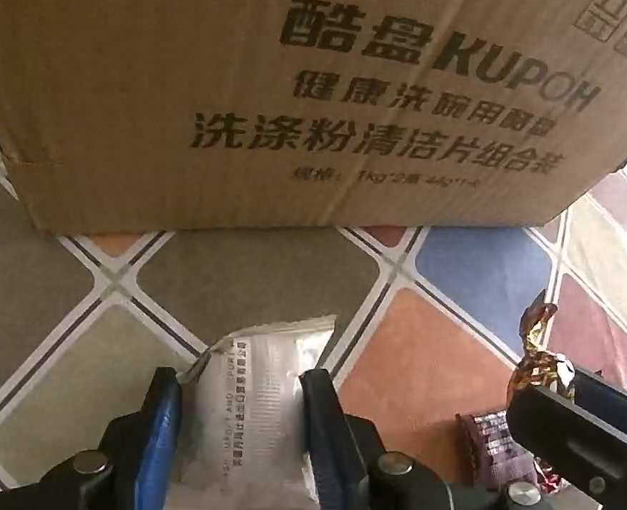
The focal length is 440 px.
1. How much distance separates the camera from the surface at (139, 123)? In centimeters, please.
9.4 centimeters
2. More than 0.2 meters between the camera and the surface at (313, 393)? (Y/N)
N
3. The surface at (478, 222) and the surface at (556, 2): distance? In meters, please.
0.114 meters
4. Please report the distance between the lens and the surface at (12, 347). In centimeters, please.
11.2 centimeters
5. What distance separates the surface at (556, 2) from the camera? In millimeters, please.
79 millimeters
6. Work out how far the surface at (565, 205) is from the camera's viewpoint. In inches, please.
7.2 inches
